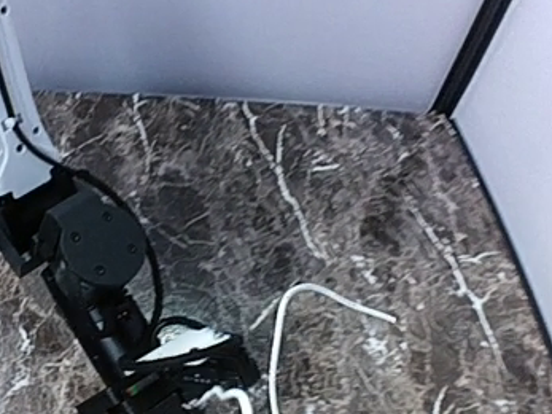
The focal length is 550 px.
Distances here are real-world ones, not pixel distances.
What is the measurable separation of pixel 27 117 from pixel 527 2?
2.311 feet

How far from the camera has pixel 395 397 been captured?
1.831 feet

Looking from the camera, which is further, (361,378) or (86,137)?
(86,137)

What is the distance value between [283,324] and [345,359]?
78 mm

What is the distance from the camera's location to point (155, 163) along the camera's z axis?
0.686 metres

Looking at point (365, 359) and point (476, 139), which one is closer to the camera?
point (365, 359)

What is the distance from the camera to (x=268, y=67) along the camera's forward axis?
82.6 centimetres

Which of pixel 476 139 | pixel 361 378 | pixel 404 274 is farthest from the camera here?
pixel 476 139

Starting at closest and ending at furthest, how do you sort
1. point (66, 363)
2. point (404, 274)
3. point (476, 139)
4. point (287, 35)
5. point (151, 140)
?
1. point (66, 363)
2. point (404, 274)
3. point (151, 140)
4. point (287, 35)
5. point (476, 139)

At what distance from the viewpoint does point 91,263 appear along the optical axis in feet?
1.092

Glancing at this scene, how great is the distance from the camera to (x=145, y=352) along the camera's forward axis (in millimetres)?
385

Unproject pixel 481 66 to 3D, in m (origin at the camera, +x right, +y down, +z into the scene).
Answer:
(0.343, -0.229, 0.842)

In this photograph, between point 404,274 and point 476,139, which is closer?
point 404,274

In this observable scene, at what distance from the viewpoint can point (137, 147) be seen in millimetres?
696

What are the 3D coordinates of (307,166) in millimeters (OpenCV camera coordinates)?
(44, -55, 744)

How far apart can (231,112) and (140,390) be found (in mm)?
494

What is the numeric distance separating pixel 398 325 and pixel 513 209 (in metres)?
0.289

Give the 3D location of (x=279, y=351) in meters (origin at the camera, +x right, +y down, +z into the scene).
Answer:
(0.004, 0.152, 0.565)

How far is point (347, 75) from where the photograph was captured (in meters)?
0.866

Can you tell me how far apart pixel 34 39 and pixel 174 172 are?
29.5cm

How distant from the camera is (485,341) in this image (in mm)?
627

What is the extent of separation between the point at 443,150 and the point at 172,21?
457 mm

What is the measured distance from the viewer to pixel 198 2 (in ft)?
2.340
